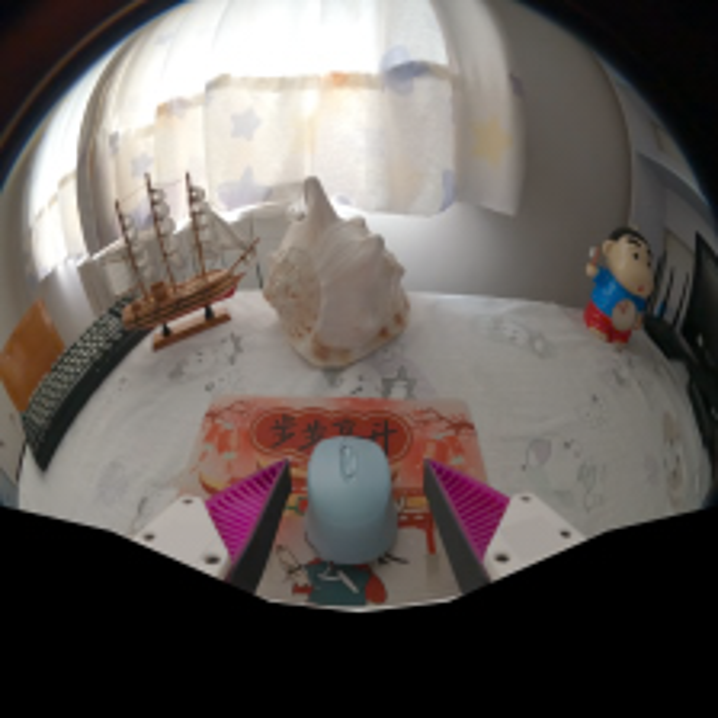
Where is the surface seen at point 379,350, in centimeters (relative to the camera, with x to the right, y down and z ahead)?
(2.4, -0.8, 32.9)

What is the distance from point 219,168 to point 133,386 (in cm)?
43.8

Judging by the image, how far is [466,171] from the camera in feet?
1.55

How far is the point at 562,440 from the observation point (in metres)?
0.23

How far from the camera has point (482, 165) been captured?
17.32 inches

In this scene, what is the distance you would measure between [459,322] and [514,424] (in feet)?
0.59

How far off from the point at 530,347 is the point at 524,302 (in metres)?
0.14

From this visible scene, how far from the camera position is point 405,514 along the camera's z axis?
0.18 m

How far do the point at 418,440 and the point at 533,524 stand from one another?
16.7 cm

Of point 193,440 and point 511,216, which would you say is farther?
point 511,216

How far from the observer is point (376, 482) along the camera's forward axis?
146 millimetres

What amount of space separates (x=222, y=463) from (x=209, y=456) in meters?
0.01

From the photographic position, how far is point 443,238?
60.4cm

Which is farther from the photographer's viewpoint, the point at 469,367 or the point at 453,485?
the point at 469,367

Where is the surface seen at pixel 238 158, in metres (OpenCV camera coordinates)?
(-0.246, -0.407, 0.422)

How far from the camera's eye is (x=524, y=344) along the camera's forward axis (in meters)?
0.34

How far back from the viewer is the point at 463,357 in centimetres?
32.4

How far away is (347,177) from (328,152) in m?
0.07

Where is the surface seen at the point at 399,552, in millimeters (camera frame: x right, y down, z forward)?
(28, 138, 162)

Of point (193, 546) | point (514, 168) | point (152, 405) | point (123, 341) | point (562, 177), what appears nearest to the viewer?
point (193, 546)

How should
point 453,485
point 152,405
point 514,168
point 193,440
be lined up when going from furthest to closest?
point 514,168 > point 152,405 > point 193,440 > point 453,485

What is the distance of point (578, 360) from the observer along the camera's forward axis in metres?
0.32

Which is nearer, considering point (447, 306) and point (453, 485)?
point (453, 485)
